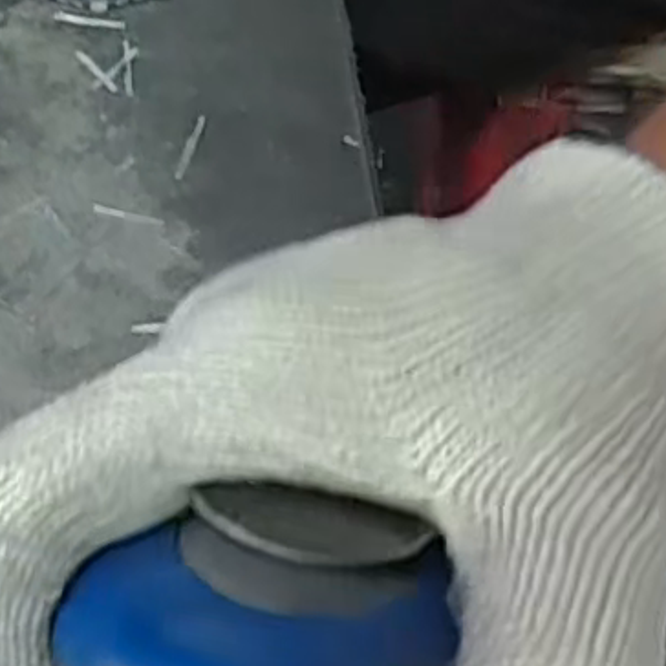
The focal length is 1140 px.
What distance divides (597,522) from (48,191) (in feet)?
1.20

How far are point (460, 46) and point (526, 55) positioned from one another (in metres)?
0.06

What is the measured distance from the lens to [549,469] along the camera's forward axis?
6.90 inches

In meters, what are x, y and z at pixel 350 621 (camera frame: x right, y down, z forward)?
(0.002, 0.041, 0.165)

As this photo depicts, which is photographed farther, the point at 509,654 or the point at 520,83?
the point at 520,83

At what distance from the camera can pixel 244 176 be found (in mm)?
492

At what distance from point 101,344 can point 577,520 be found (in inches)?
11.46

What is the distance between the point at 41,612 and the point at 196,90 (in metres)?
0.38

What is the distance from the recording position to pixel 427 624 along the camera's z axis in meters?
0.17

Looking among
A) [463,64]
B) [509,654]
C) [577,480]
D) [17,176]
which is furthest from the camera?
[463,64]

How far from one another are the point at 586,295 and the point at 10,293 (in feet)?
1.00

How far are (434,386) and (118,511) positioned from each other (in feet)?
0.17

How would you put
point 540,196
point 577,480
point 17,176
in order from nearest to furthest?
point 577,480 < point 540,196 < point 17,176

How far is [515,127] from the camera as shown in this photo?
98.5cm

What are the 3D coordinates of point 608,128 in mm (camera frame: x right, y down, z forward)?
(246, -183, 1035)

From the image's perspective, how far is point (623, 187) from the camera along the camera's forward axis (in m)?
0.22

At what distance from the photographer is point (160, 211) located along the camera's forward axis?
1.580 ft

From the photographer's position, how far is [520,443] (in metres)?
0.18

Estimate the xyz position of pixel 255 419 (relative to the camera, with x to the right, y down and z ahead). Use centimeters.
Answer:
(-1.2, 1.3, 17.6)

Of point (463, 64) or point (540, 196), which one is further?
point (463, 64)

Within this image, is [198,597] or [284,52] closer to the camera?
[198,597]

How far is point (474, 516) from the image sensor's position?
175 millimetres

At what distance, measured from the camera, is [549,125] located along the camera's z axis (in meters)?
1.01
